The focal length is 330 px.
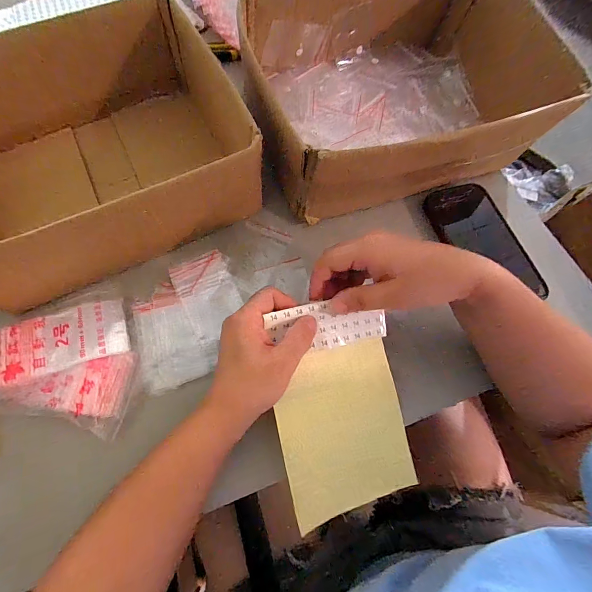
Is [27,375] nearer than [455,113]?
Yes

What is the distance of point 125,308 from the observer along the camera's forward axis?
34.0 cm

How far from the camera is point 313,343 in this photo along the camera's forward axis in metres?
0.30

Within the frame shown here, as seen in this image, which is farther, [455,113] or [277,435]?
[455,113]

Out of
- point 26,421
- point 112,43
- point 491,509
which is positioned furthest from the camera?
point 491,509

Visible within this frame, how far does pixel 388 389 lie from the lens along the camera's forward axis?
1.104ft

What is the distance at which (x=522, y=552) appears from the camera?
0.26 m

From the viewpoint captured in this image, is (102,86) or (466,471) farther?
(466,471)

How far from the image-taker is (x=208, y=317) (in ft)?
1.16

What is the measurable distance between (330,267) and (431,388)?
16.9 cm

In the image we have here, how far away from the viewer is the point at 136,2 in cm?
35.4

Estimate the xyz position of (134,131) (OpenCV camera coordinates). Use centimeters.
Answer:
(-22.8, -23.1, 43.3)

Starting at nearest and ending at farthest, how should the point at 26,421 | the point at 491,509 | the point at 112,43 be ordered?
the point at 26,421 < the point at 112,43 < the point at 491,509

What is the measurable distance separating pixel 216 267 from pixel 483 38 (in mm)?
478

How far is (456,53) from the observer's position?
19.22 inches

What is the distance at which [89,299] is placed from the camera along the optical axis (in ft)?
1.10

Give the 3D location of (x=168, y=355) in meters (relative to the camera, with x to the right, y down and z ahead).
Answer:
(-0.133, 0.061, 0.335)

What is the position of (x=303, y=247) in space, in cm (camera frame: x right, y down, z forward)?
(0.7, -5.9, 39.2)

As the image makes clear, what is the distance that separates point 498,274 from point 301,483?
247mm

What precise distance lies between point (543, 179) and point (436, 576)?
3.830ft

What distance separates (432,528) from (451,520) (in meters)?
0.03

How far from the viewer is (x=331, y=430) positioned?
322 millimetres

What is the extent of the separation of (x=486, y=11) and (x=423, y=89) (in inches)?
4.40
